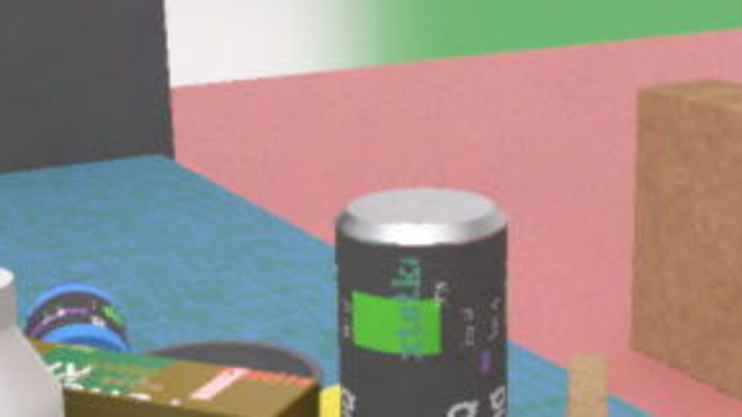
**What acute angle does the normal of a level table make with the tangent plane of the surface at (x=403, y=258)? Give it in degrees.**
0

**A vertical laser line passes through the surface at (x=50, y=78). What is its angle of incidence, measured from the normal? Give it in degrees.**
90

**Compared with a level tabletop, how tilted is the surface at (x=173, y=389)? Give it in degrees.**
1

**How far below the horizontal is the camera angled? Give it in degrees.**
15

